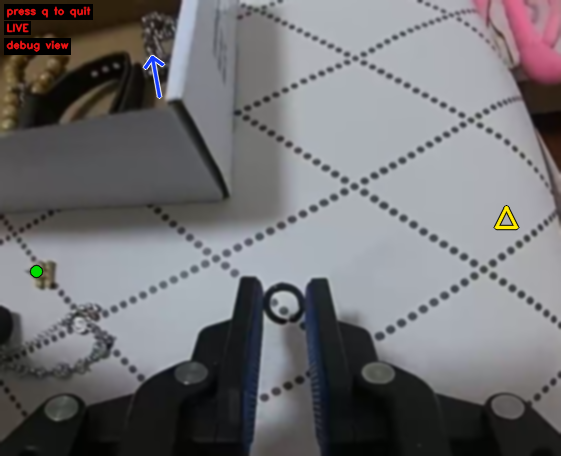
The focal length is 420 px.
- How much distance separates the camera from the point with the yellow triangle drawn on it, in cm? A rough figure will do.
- ~16cm.
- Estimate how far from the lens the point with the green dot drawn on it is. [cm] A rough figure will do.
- ~17cm.
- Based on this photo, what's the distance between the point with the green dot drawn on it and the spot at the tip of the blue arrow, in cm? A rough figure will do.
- ~12cm.
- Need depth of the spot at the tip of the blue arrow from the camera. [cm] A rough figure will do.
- ~20cm.
